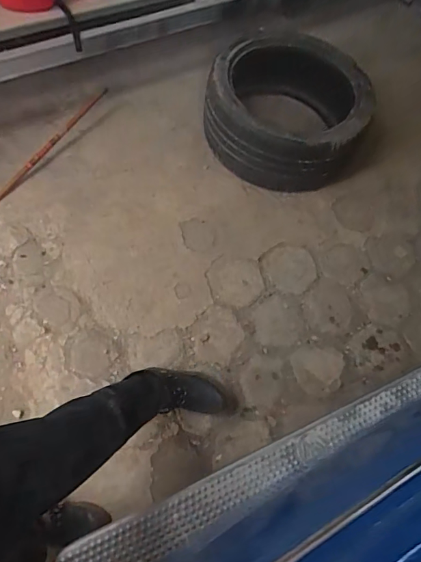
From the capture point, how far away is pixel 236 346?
1.335 m

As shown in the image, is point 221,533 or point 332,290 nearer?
point 221,533

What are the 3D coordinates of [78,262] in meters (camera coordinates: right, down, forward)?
(-0.440, -0.060, 1.417)

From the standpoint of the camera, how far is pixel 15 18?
1.311m

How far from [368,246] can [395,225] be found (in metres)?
0.141

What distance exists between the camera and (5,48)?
1317mm

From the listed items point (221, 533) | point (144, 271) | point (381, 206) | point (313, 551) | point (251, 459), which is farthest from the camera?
point (381, 206)

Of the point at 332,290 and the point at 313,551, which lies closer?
the point at 313,551

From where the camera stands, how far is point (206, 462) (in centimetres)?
120.6

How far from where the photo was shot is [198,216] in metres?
1.502

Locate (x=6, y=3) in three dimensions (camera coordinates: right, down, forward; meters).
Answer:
(-0.671, -0.912, 1.403)

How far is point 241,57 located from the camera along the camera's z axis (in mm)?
1515

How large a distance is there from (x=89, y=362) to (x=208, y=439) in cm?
41.9

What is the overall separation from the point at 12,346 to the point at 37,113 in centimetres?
90.5

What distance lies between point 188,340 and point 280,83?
1039 mm

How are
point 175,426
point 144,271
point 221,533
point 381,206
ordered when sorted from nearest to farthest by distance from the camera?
point 221,533 < point 175,426 < point 144,271 < point 381,206

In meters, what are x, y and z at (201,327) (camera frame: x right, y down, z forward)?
(-0.029, 0.146, 1.350)

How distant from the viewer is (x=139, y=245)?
4.798 ft

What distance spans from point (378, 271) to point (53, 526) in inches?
49.31

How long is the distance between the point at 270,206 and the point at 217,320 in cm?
48.4

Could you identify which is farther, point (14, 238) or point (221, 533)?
point (14, 238)

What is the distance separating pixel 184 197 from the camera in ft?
4.986

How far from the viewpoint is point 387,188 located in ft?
5.366
